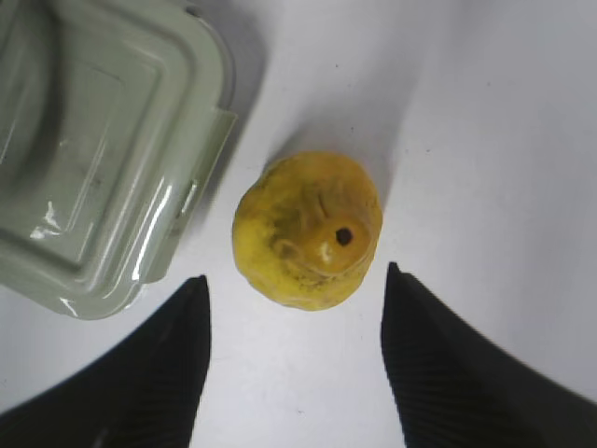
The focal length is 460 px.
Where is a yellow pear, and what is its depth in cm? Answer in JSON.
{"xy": [308, 224], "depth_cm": 16.6}
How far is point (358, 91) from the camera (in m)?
0.230
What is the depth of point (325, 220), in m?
0.162
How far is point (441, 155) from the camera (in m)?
0.229
